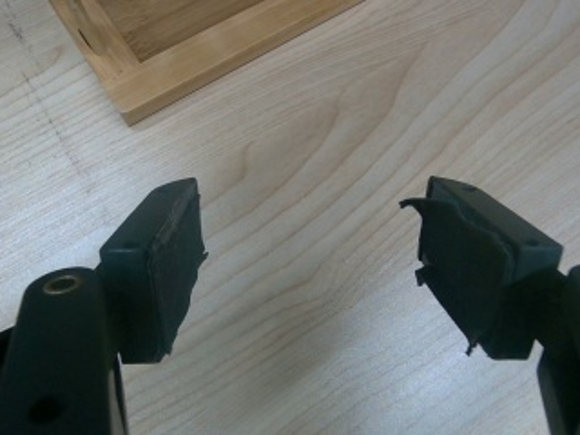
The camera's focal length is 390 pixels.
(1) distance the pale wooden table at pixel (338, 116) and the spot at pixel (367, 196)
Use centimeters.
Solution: 4.2 cm
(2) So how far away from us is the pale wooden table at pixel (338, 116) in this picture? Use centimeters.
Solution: 18.8 cm
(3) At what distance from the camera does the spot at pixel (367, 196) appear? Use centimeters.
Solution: 17.7 cm
